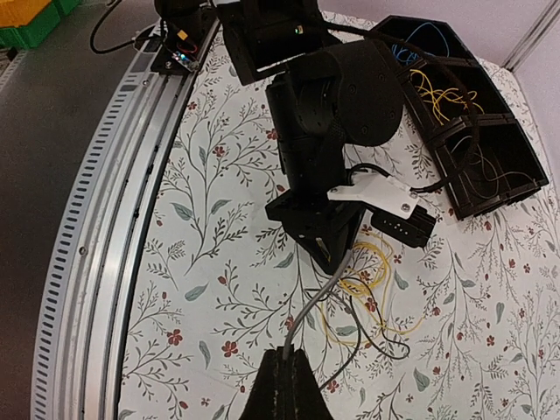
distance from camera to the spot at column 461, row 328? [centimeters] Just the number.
32.3
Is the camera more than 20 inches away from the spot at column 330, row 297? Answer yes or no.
No
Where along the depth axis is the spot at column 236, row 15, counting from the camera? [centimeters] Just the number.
20.2
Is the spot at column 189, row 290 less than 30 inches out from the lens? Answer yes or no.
Yes
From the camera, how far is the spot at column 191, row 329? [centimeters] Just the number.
30.2
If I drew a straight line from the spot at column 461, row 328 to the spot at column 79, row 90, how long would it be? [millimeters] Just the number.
697
